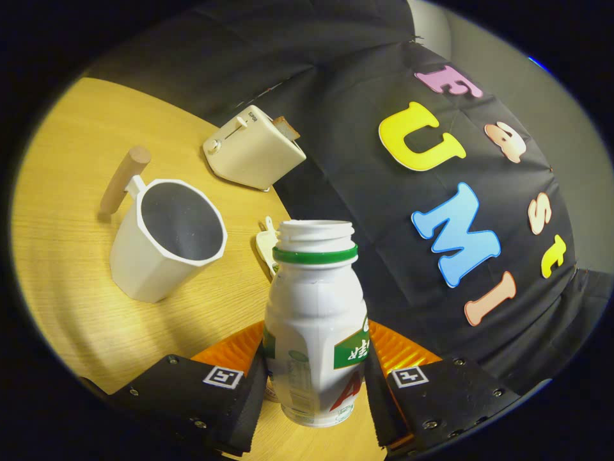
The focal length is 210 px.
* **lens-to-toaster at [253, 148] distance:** 0.425 metres.
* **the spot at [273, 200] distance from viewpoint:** 0.723 metres.
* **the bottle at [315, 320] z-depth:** 0.084 metres.
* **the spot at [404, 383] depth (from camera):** 0.054 metres.
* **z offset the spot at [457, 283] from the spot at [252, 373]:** 0.537 metres.
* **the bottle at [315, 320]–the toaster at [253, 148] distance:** 0.443 metres.
